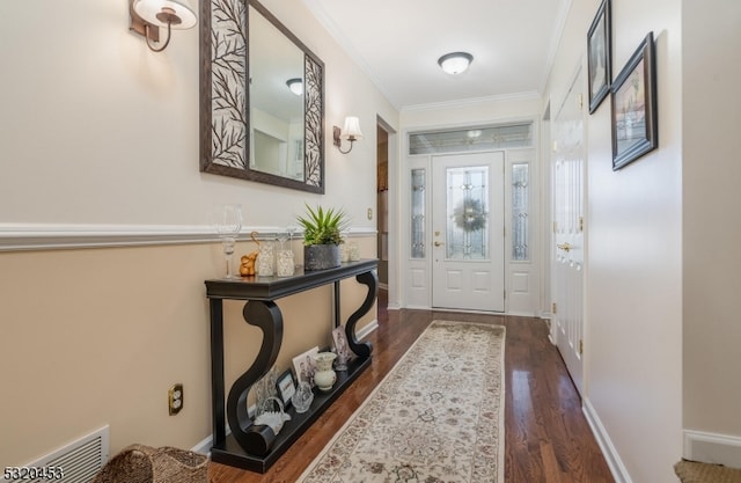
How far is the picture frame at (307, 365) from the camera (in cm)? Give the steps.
Opposite edges: (317, 346), (310, 385)
True span ≈ 25.2 cm
Apparent span = √((317 - 310)² + (385 - 346)²) = 40 px
Focal length ≈ 370 px
Distance = focal length × true span / apparent span = 370 × 25.2 / 40 = 233.1 cm
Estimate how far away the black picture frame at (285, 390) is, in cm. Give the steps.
Opposite edges: (280, 374), (290, 404)
True span ≈ 18.6 cm
Apparent span = √((290 - 280)² + (404 - 374)²) = 32 px
Distance = focal length × true span / apparent span = 370 × 18.6 / 32 = 215.1 cm
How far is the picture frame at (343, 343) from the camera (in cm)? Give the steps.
Opposite edges: (335, 328), (346, 361)
True span ≈ 26.9 cm
Apparent span = √((346 - 335)² + (361 - 328)²) = 35 px
Distance = focal length × true span / apparent span = 370 × 26.9 / 35 = 284.4 cm
